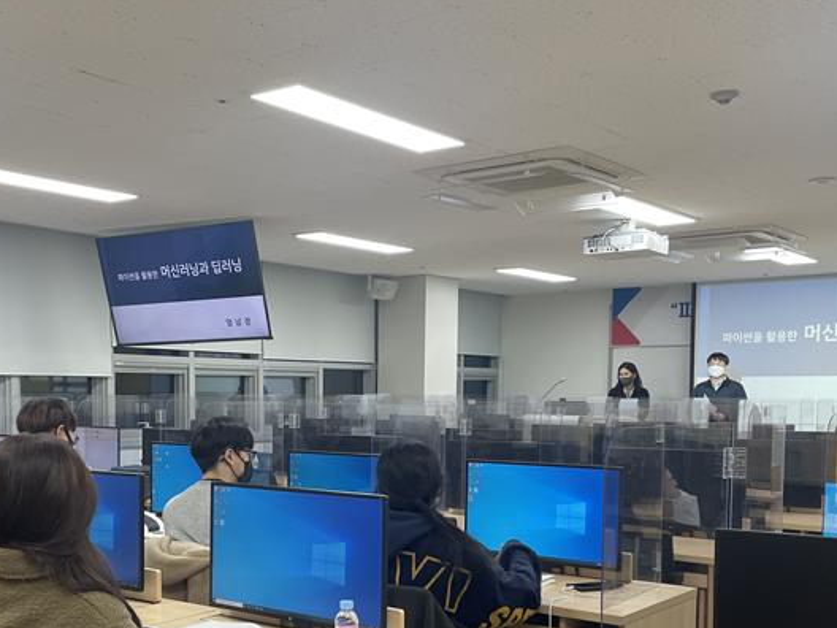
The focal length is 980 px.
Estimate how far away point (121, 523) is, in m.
2.930
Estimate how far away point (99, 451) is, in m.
6.324
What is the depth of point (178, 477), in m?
5.324
